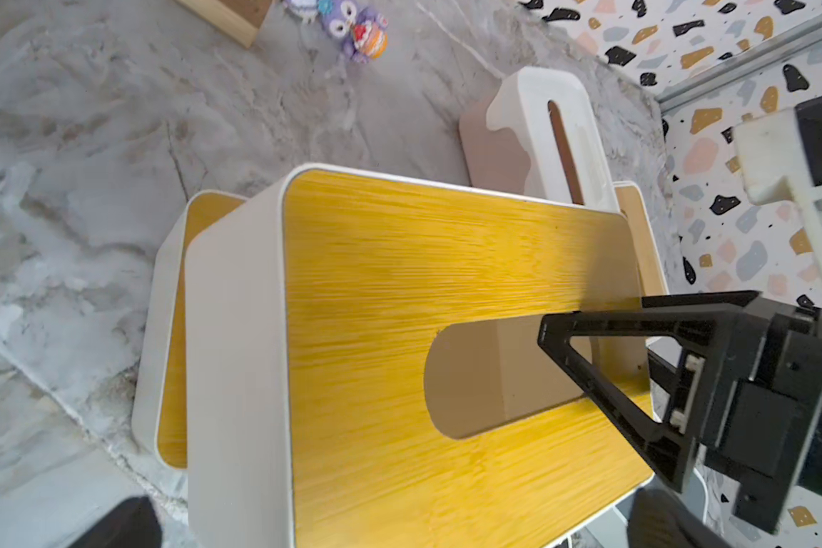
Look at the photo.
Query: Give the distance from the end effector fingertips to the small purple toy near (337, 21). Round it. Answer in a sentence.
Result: Measured from the fingertips, the small purple toy near (337, 21) is 16 in away.
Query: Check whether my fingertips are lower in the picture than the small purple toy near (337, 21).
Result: Yes.
